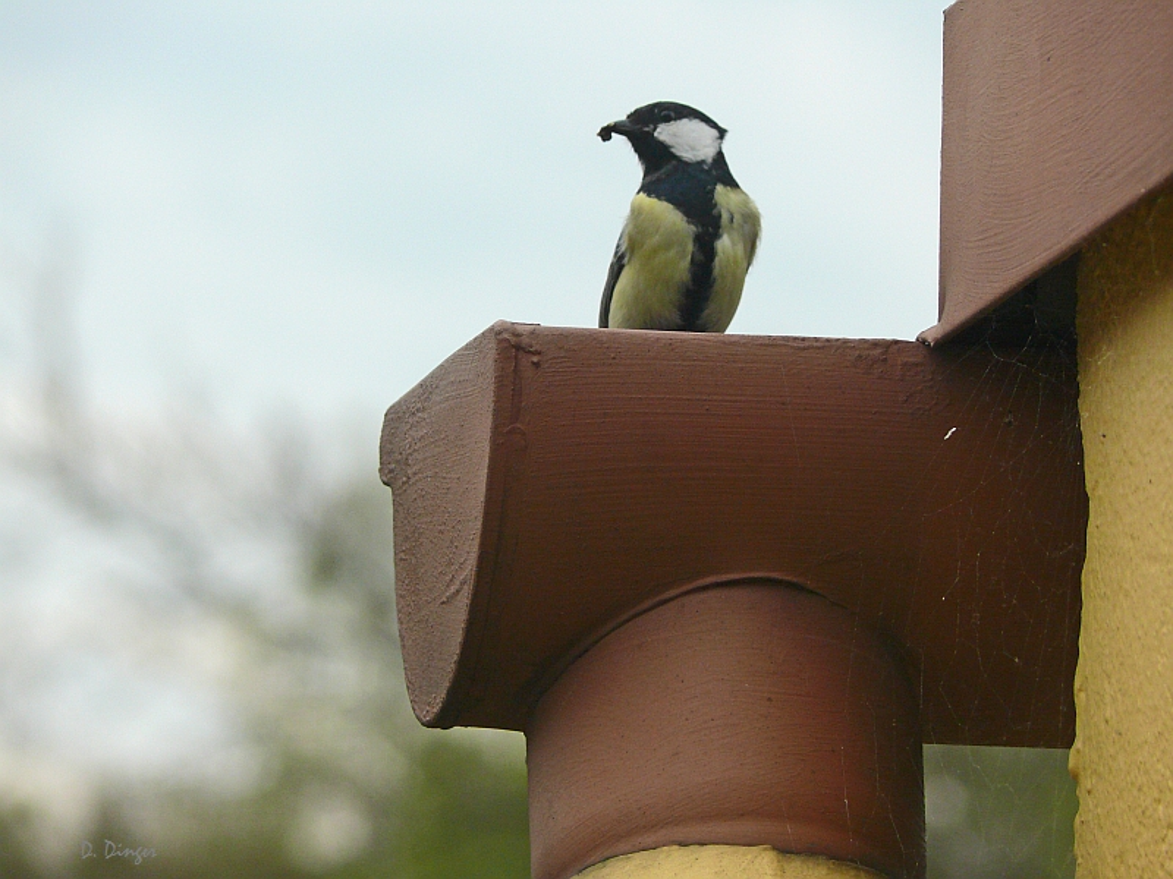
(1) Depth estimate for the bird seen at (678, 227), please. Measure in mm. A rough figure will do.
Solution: 667mm.
